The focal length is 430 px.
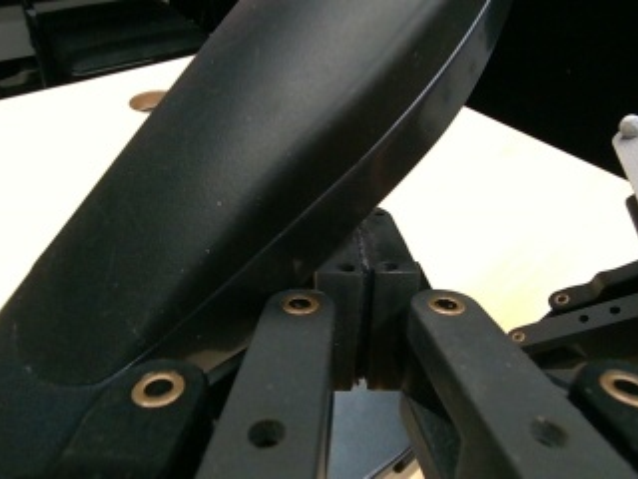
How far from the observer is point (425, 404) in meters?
0.076

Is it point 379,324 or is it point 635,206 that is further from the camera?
point 635,206

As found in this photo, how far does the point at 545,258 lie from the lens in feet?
0.935

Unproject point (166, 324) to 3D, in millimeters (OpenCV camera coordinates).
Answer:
(-27, 15, 76)

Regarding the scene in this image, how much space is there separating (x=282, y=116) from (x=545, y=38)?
97.0cm

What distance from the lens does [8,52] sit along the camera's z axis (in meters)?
1.360

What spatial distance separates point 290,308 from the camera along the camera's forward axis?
0.251 feet

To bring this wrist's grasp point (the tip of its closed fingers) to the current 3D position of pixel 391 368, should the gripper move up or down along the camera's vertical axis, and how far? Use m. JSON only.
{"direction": "down", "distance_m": 0.019}

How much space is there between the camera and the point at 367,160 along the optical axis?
0.078 m

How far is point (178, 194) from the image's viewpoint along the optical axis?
3.09 inches

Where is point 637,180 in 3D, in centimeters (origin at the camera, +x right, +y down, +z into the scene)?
(8.2, -1.5, 11.0)

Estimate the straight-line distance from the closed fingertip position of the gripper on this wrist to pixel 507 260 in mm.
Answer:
203

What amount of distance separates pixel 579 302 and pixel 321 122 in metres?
0.135

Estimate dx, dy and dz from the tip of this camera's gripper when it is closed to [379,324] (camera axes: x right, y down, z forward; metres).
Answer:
(0.002, 0.010, -0.028)

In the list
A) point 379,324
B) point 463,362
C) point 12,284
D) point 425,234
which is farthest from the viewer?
point 425,234

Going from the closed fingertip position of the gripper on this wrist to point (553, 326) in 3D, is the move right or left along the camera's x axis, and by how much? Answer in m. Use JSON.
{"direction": "right", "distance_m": 0.072}

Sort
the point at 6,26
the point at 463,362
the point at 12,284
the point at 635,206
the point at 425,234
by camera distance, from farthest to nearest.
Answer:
the point at 6,26, the point at 425,234, the point at 12,284, the point at 635,206, the point at 463,362

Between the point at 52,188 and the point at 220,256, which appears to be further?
the point at 52,188

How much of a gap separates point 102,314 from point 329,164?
0.049m

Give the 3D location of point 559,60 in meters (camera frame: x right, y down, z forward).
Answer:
(0.473, -0.352, 0.845)

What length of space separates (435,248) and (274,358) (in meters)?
0.238

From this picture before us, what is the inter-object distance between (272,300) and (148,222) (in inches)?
1.06

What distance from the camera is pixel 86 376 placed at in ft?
0.249

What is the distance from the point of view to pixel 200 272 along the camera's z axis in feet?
0.246

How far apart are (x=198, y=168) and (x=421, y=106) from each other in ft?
0.137

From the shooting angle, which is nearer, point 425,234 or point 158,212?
point 158,212

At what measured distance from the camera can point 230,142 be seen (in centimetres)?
7.7
